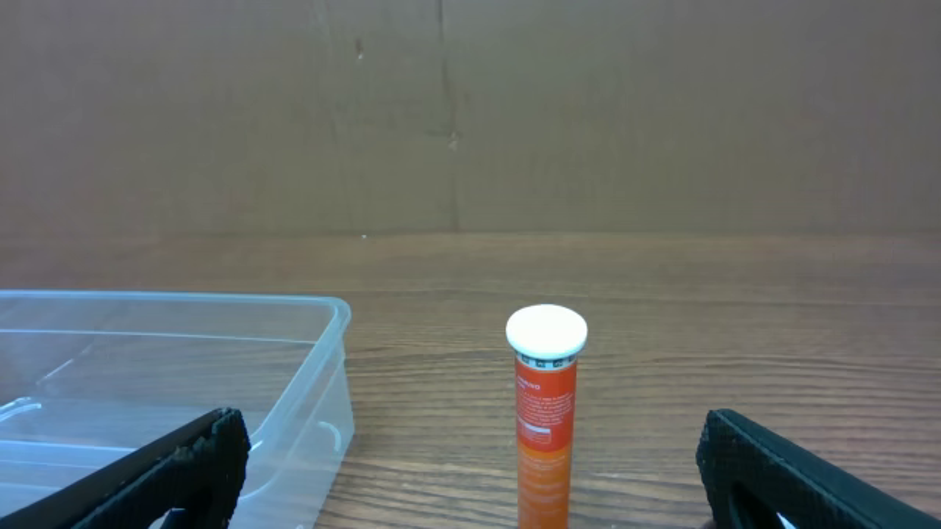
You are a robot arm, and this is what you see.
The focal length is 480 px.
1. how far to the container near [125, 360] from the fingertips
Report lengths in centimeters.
37.7
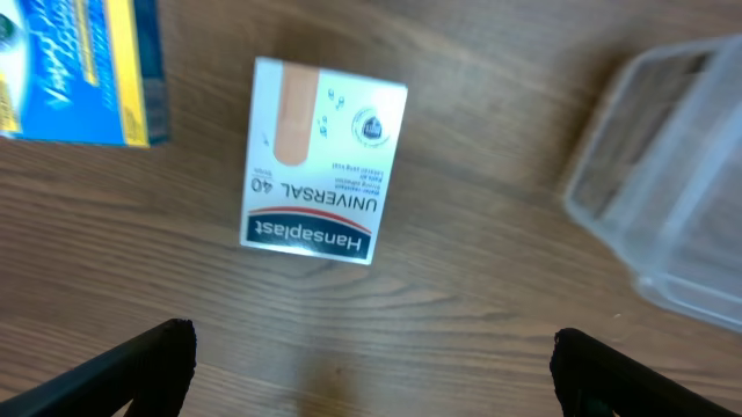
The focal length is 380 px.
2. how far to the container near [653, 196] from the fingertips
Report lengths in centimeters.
14.9
